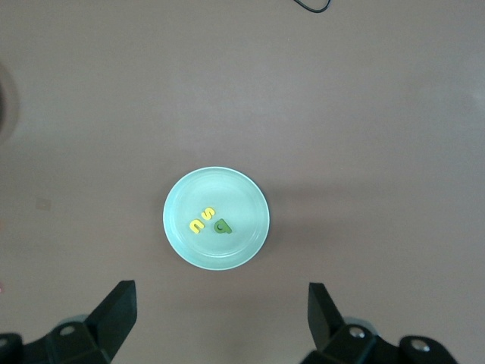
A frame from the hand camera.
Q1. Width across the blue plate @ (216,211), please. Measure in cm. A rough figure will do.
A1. 20 cm.

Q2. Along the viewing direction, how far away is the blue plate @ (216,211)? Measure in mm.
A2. 565 mm.

